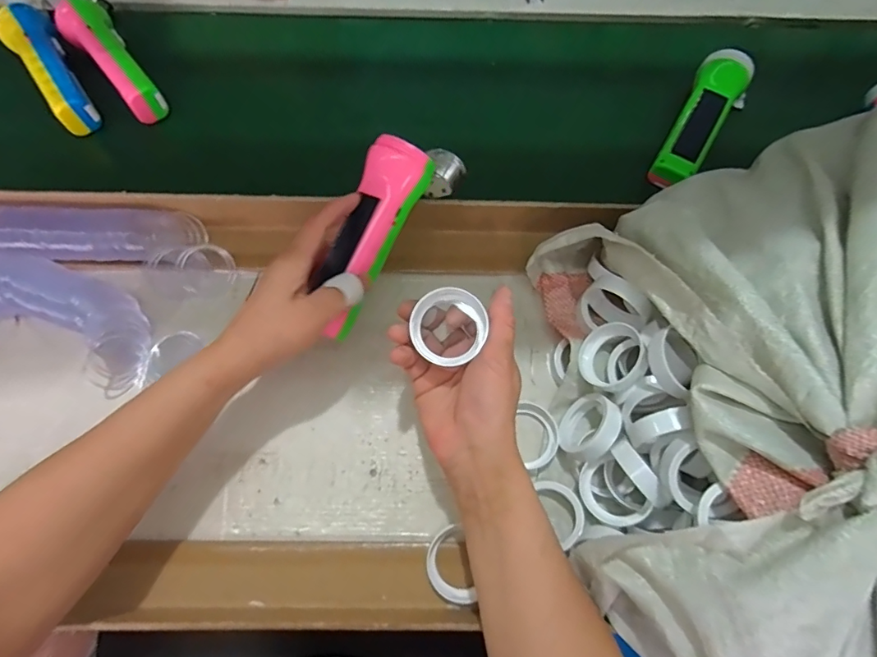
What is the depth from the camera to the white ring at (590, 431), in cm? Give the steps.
Edges: (609, 399), (568, 455)
True size parallel to the image plane ≈ 5.4 cm
Size in pixels = √((609 − 568)² + (455 − 399)²) = 69 px
Focal length ≈ 490 px
Depth = focal length × true size ÷ size in pixels = 490 × 5.4 ÷ 69 = 38.3 cm
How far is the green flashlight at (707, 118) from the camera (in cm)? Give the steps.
Edges: (731, 48), (663, 188)
True size parallel to the image plane ≈ 16.4 cm
Size in pixels = √((731 − 663)² + (188 − 48)²) = 156 px
Depth = focal length × true size ÷ size in pixels = 490 × 16.4 ÷ 156 = 51.5 cm
